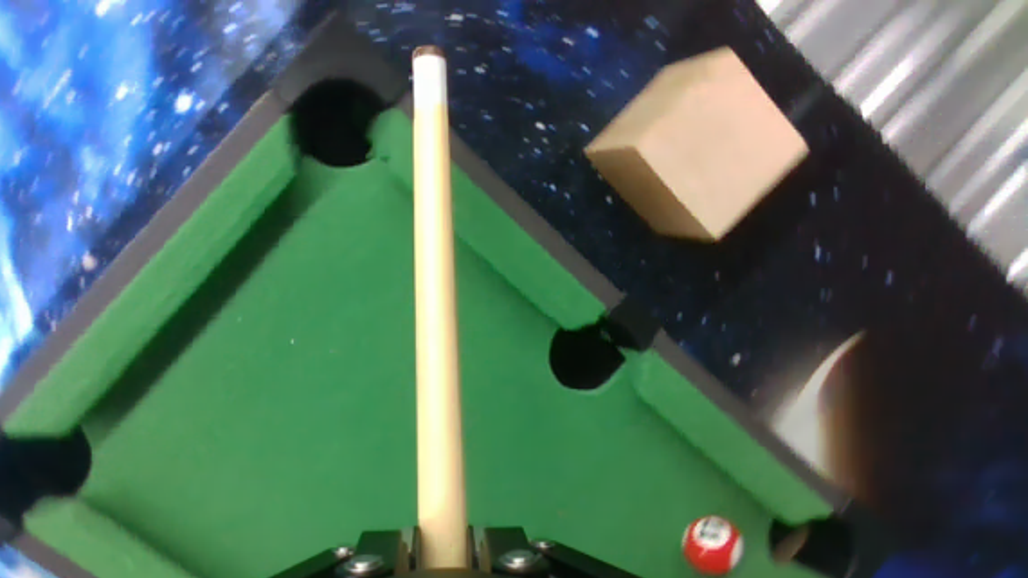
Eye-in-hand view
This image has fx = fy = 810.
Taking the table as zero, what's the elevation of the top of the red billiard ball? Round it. 7 cm
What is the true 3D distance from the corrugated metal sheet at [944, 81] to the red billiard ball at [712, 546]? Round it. 27 cm
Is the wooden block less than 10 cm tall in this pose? Yes
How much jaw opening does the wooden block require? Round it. 8 cm
